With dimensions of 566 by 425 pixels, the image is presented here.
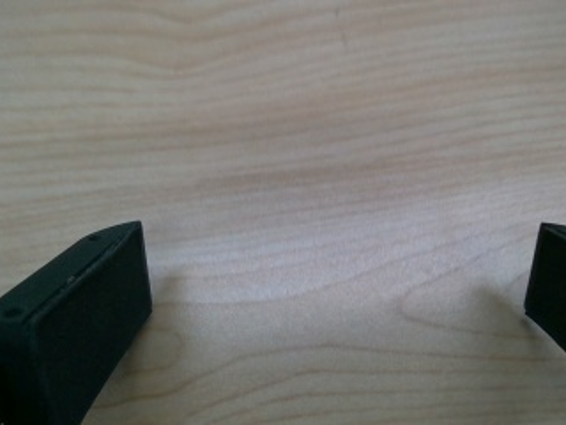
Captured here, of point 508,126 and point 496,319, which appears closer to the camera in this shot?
point 496,319

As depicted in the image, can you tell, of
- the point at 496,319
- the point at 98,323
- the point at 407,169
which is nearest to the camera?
the point at 98,323

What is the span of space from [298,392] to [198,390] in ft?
0.076

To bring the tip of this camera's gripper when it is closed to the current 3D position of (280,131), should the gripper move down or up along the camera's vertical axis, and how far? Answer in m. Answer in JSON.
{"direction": "up", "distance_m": 0.033}

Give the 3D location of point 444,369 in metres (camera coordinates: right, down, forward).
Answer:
(0.039, 0.038, 0.090)

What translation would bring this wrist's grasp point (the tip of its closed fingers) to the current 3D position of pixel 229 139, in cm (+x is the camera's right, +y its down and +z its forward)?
(-3.2, -3.1, 1.0)

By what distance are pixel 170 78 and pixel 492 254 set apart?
0.384 feet

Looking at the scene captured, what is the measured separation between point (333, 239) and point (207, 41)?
0.090 m

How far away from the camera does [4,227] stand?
0.368 feet

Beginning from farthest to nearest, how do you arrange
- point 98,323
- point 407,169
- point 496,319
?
point 407,169 → point 496,319 → point 98,323

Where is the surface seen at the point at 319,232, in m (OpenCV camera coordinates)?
(0.010, 0.006, 0.107)

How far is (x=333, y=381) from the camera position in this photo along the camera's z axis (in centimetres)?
9.0

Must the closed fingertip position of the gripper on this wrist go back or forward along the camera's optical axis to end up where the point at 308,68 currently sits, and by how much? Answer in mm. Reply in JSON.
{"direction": "forward", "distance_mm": 23}

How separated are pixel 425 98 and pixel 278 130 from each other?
51mm

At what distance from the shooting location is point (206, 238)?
0.108 m

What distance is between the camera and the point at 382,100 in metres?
0.128

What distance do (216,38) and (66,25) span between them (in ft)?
0.193

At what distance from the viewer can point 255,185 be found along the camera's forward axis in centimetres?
11.5

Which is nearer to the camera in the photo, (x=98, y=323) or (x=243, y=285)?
(x=98, y=323)

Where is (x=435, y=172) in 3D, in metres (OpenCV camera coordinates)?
(0.047, -0.012, 0.114)

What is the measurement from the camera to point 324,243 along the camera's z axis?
0.106m

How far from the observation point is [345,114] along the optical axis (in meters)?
0.126

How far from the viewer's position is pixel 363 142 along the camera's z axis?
12.0cm

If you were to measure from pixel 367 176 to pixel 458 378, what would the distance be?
5.9 centimetres

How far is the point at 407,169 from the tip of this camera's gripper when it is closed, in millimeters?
31

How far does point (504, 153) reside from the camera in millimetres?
117

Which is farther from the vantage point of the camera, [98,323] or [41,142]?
[41,142]
